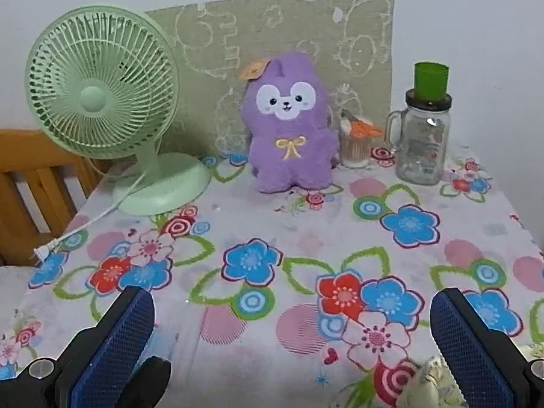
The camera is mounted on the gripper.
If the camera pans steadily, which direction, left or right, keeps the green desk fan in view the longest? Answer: left
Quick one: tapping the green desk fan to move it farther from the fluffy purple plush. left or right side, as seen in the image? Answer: right
